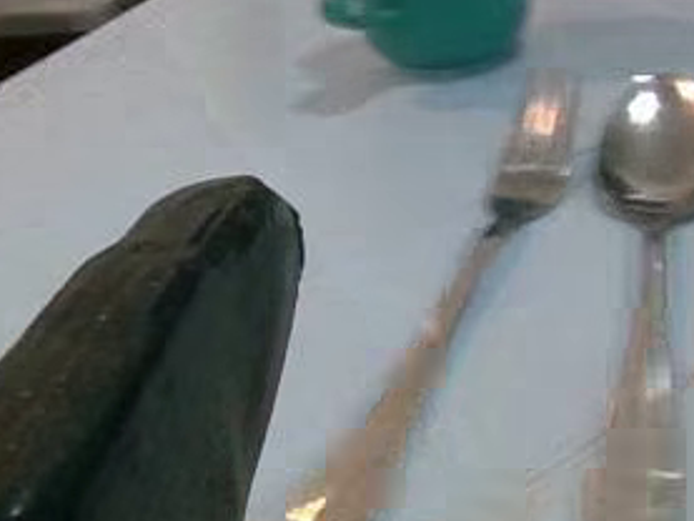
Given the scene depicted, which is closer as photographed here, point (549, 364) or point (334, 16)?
point (549, 364)

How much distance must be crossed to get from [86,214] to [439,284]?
140 mm

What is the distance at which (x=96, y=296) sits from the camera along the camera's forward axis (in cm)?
7.8

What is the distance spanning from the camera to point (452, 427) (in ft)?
0.754

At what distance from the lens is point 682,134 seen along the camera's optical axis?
288 mm

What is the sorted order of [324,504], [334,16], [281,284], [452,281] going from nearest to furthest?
1. [281,284]
2. [324,504]
3. [452,281]
4. [334,16]

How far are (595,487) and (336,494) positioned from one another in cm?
5.4

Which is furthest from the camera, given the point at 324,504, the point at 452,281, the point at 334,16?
the point at 334,16

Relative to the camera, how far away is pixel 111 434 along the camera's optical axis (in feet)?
0.220

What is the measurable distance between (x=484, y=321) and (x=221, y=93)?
0.219 metres

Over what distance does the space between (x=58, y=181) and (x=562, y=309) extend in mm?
208

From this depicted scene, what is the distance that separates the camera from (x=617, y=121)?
306 mm

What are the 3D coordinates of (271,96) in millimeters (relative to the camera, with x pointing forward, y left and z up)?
(429, 31, 69)

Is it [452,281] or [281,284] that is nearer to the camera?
[281,284]

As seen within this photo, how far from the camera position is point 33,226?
358 millimetres

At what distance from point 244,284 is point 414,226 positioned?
223 mm

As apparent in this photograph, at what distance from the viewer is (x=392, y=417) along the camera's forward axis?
238 millimetres

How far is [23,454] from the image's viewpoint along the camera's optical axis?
6.6cm

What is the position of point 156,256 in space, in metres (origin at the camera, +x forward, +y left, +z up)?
(0.083, 0.015, 0.000)

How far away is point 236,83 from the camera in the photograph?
44.8 centimetres

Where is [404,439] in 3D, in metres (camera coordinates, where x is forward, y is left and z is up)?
(0.230, -0.013, -0.040)

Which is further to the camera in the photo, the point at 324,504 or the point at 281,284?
the point at 324,504

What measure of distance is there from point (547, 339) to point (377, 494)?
0.061m
